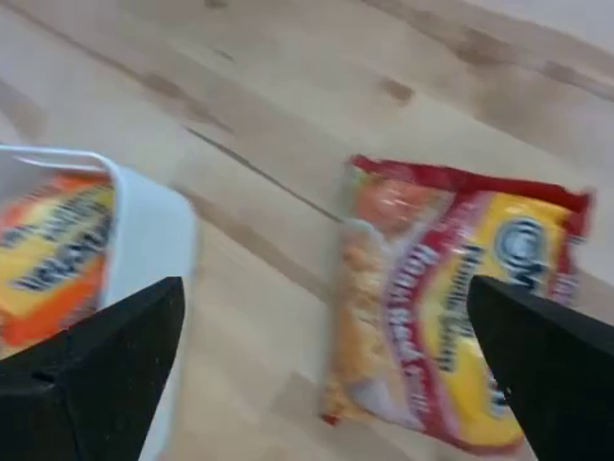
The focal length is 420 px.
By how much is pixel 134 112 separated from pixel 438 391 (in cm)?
26.2

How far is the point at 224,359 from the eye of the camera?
258 mm

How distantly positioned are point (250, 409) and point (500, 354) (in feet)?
0.628

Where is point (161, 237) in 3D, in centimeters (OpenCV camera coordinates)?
(-8.1, 0.4, 23.0)

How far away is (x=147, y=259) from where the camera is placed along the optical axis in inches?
8.56

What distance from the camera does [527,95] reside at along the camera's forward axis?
0.724ft

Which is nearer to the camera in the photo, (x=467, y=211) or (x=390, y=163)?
(x=467, y=211)

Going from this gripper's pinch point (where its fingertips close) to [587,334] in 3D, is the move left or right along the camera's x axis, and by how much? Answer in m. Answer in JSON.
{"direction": "right", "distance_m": 0.042}

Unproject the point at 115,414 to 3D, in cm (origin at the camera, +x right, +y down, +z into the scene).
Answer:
(-3.4, 3.2, 7.2)

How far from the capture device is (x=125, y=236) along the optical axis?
19.7cm

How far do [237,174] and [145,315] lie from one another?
0.630 feet

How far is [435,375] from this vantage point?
0.185 metres

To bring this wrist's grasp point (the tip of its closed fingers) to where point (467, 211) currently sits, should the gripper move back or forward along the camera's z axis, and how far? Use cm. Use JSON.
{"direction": "forward", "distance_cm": 7.8}

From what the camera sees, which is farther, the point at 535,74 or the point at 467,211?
the point at 535,74

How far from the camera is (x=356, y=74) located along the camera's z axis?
248mm

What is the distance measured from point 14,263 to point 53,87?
195 millimetres

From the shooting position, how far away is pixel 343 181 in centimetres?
24.6

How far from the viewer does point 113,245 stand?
191 mm

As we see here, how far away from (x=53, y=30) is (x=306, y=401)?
339mm

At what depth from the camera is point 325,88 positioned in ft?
0.831

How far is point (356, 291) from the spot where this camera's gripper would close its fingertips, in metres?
0.100

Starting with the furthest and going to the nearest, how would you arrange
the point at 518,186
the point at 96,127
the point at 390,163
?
1. the point at 96,127
2. the point at 390,163
3. the point at 518,186

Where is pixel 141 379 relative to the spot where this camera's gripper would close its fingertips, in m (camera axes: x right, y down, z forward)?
(-0.040, 0.011, -0.029)

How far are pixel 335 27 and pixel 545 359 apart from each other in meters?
0.230

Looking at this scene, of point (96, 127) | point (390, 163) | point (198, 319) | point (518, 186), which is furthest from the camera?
point (96, 127)

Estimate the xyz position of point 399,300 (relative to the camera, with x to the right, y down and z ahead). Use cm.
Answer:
(4.3, 3.2, 19.4)

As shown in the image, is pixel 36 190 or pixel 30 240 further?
pixel 36 190
